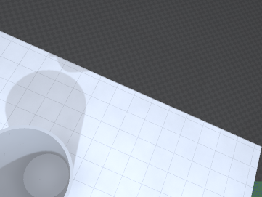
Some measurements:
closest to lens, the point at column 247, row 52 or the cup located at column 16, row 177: cup located at column 16, row 177
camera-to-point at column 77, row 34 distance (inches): 45.1
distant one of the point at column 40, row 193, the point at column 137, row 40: point at column 137, row 40
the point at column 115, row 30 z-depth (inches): 46.9
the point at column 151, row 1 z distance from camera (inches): 51.1
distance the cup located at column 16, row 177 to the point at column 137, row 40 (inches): 41.0
